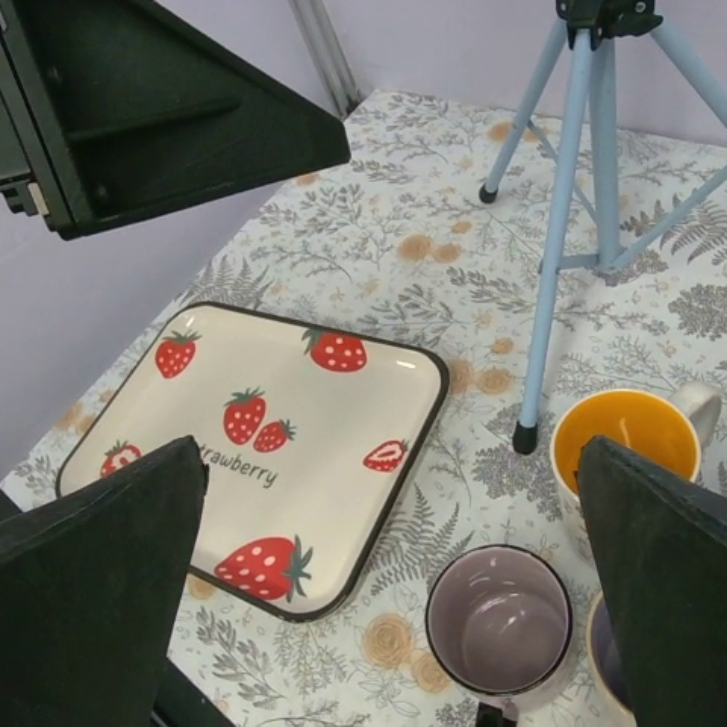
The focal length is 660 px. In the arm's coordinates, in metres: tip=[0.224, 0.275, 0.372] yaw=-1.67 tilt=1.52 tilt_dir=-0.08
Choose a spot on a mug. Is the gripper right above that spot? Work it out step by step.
Mug: pixel (500, 612)
Spot straight below the gripper: (559, 718)
Error right in the image ≈ -0.031 m
Error up in the image ≈ 0.069 m
Image right, in the arm's axes = (cos(yaw), sin(yaw)) = (cos(-1.67), sin(-1.67)) = (-0.099, -0.995)
Image up, in the arm's axes = (-sin(yaw), cos(yaw)) = (0.995, -0.099)
Move = error right · image right + error up · image up = -0.031 · (-0.099, -0.995) + 0.069 · (0.995, -0.099) = (0.072, 0.024) m
Goal = tip + move = (0.224, 0.275) + (0.072, 0.024) = (0.296, 0.299) m
Length of the move = √(0.072² + 0.024²) = 0.076 m
Lined up (within 0.02 m)? 0.076 ≥ 0.02, so no
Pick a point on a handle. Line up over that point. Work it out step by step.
Handle: pixel (695, 397)
Spot straight below the gripper: (559, 718)
Error right in the image ≈ 0.120 m
Error up in the image ≈ 0.161 m
Image right, in the arm's axes = (cos(yaw), sin(yaw)) = (cos(-1.67), sin(-1.67)) = (-0.099, -0.995)
Image up, in the arm's axes = (-sin(yaw), cos(yaw)) = (0.995, -0.099)
Move = error right · image right + error up · image up = 0.120 · (-0.099, -0.995) + 0.161 · (0.995, -0.099) = (0.148, -0.135) m
Goal = tip + move = (0.224, 0.275) + (0.148, -0.135) = (0.372, 0.140) m
Length of the move = √(0.148² + (-0.135)²) = 0.200 m
Lined up to begin with (within 0.02 m)? 0.200 ≥ 0.02, so no
